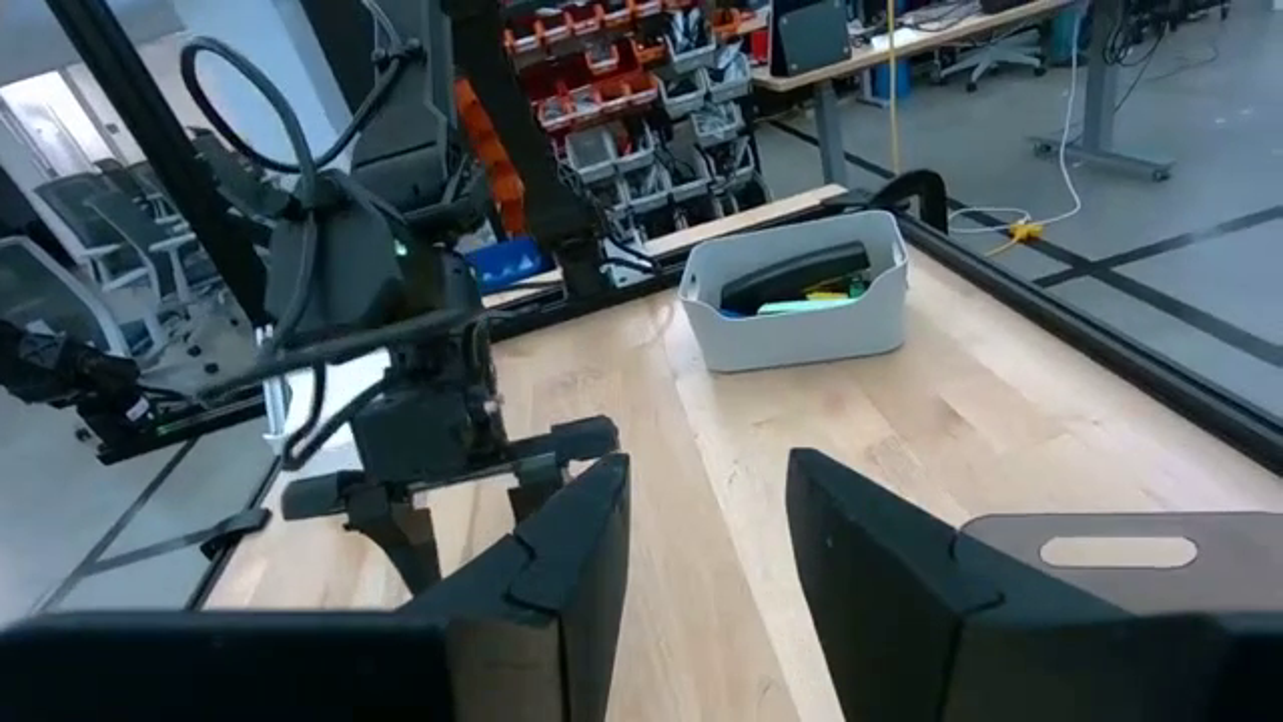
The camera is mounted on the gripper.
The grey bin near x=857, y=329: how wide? ~18.3 centimetres
